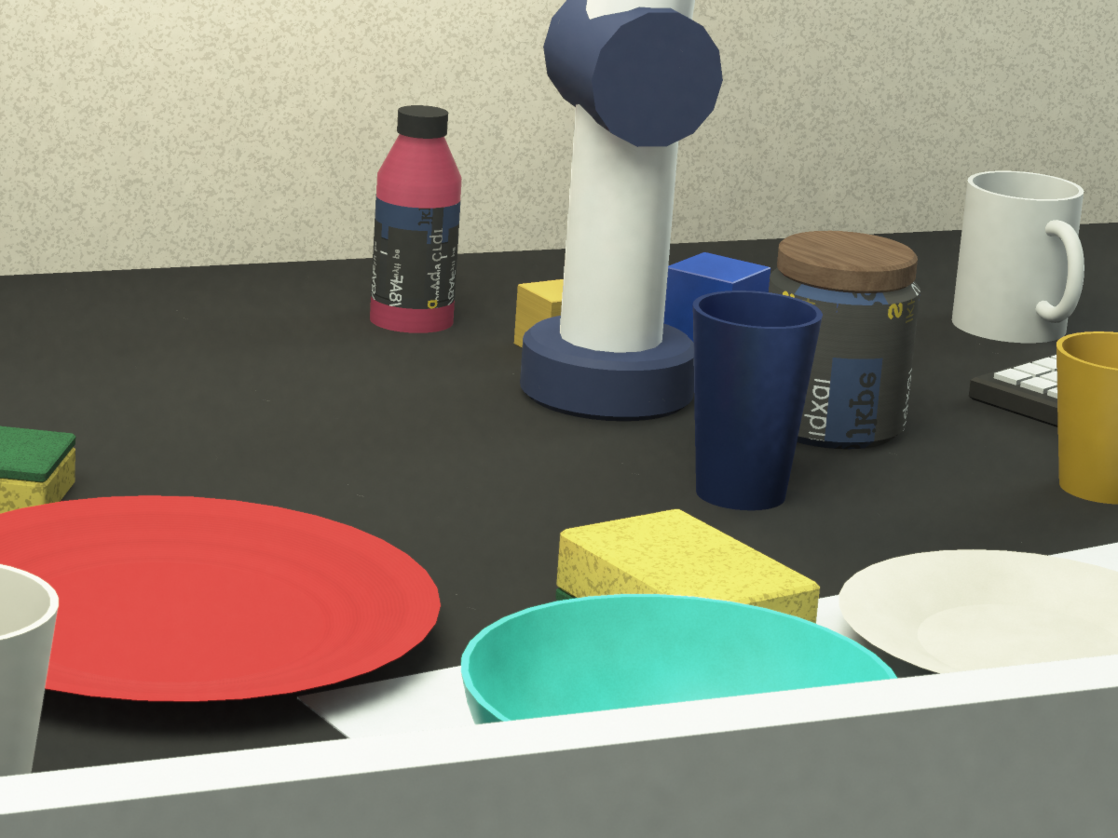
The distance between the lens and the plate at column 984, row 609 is 1.53 m.
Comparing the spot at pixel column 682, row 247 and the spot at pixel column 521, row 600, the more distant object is the spot at pixel column 682, row 247.
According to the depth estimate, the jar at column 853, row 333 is 1.73 m from the camera.
